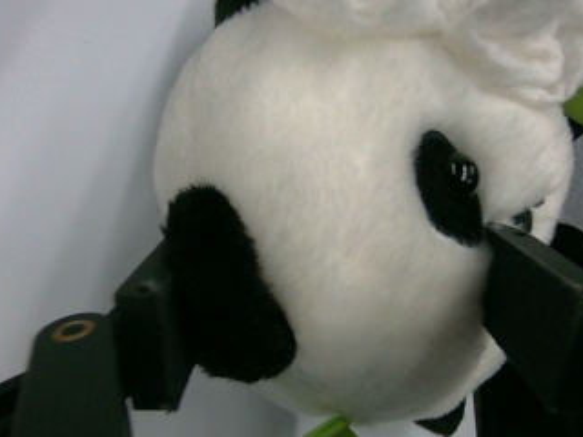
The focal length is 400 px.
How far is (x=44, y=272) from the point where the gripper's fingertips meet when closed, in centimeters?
12.1

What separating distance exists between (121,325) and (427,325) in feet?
0.230

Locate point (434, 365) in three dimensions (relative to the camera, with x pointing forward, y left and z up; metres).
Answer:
(0.103, -0.038, -0.039)

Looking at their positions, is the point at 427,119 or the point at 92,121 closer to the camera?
the point at 427,119

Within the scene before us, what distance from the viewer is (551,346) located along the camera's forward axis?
2.69 inches

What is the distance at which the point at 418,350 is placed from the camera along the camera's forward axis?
10.0 cm

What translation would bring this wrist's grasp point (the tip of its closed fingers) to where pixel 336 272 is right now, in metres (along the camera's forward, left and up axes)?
(-0.034, 0.006, -0.003)

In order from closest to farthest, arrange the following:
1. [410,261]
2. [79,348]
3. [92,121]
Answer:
[79,348] < [410,261] < [92,121]

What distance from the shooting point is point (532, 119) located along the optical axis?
0.314 feet

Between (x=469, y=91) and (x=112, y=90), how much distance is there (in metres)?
0.171

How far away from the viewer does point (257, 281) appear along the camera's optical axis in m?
0.079

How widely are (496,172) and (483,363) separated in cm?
4.7

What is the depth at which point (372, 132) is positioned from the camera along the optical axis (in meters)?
0.092

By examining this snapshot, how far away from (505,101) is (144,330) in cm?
9.6

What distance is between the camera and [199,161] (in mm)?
93

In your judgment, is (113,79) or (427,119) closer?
(427,119)

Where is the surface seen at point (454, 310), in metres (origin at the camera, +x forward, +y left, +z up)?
(0.082, -0.035, -0.020)

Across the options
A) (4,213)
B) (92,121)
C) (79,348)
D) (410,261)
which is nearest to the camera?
(79,348)

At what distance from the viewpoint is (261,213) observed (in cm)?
7.8

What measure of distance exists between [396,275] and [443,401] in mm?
46

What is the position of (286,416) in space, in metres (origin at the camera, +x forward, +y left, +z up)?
(0.158, 0.002, -0.079)

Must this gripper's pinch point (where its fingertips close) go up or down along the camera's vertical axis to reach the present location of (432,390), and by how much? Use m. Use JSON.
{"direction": "down", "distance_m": 0.040}

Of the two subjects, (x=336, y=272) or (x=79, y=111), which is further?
(x=79, y=111)

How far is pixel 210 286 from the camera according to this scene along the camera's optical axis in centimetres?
7.8

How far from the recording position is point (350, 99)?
0.093m

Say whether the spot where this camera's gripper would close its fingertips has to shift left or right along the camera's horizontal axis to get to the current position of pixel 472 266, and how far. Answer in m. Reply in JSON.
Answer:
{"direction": "right", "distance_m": 0.023}

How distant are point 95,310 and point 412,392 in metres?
0.121
